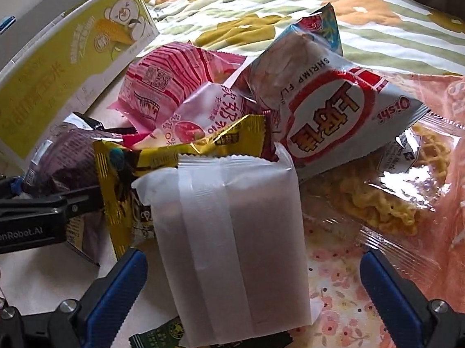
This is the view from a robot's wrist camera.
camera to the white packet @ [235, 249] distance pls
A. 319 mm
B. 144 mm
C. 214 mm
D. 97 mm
D.
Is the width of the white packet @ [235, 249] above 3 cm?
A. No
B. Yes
B.
